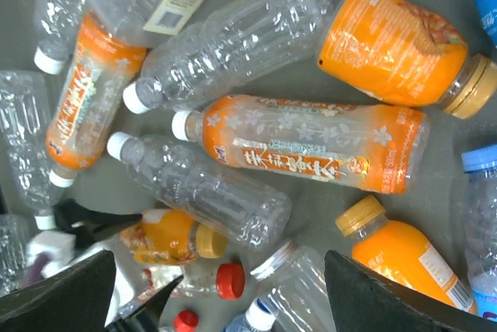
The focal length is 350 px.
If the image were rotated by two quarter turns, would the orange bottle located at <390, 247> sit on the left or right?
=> left
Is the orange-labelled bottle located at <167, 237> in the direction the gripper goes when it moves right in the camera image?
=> no
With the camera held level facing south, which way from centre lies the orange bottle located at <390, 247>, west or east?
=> west
